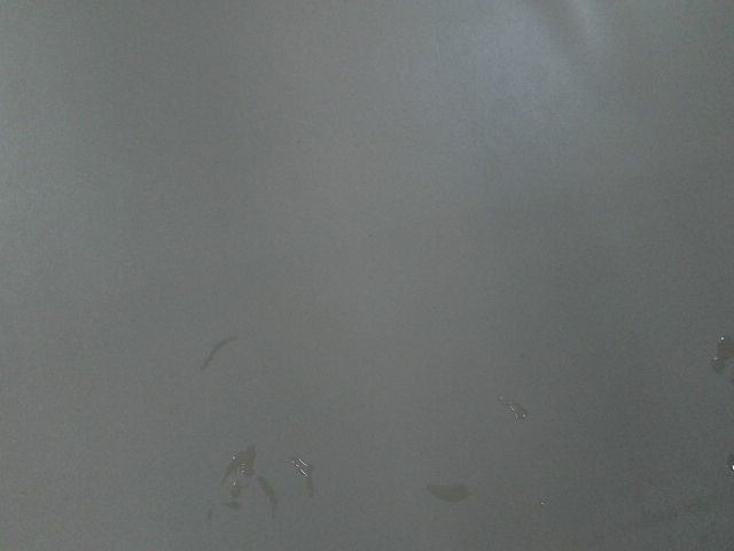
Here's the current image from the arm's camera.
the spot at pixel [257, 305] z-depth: 37.6 cm.
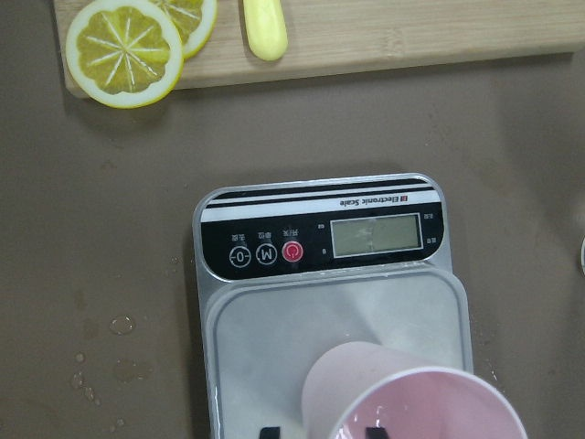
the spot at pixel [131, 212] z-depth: 24.2 cm.
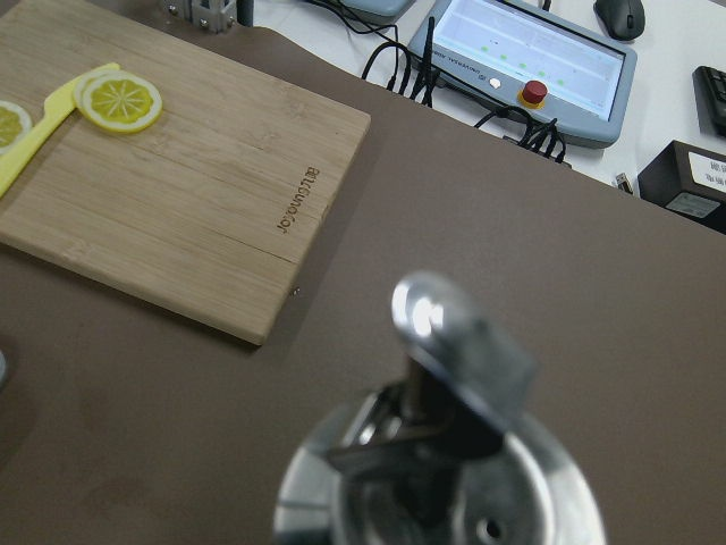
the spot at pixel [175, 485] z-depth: 31.8 cm.
